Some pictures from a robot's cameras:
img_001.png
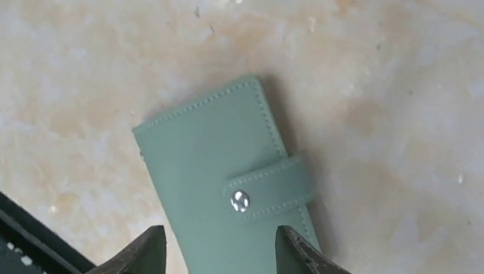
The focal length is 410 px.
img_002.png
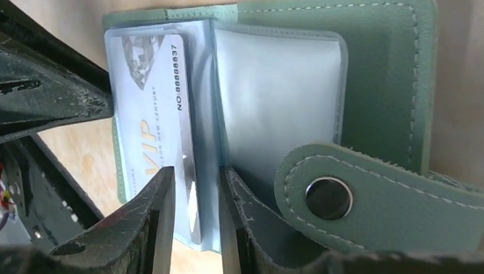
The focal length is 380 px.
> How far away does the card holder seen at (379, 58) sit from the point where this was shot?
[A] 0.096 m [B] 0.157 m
[A] 0.096 m
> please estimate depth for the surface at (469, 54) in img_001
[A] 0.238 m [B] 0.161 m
[B] 0.161 m
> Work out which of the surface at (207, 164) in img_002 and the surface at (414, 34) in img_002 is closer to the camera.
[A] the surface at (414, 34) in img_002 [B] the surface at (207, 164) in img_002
[A] the surface at (414, 34) in img_002
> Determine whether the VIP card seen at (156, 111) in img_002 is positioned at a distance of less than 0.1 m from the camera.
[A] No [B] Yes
[A] No
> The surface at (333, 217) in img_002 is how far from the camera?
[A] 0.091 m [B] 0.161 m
[A] 0.091 m
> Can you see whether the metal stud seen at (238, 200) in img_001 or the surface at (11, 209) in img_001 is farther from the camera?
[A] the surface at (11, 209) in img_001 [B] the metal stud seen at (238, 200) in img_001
[A] the surface at (11, 209) in img_001
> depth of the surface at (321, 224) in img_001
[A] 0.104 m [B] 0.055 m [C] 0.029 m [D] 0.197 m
[D] 0.197 m
